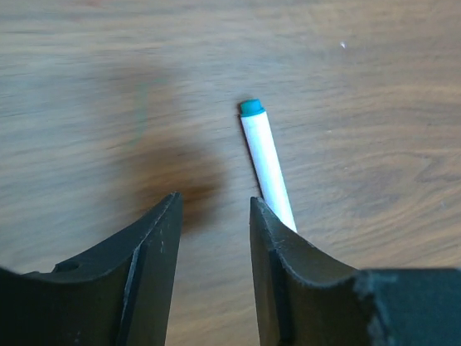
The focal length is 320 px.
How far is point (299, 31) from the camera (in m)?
0.17
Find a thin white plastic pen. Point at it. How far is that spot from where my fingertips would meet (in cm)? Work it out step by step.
Where the fingertips would meet: at (214, 203), depth ≈ 14.8 cm
Thin white plastic pen: at (254, 117), depth ≈ 16.5 cm
Forward = object depth − fingertip depth = 16.5 − 14.8 = 1.7 cm
Right of the fingertips ≈ 1.9 cm
Down from the fingertips ≈ -4.1 cm
Distance = √(forward² + right² + down²) = √(1.7² + 1.9² + (-4.1)²) = 4.8 cm
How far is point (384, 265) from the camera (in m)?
0.21
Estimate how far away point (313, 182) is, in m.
0.19
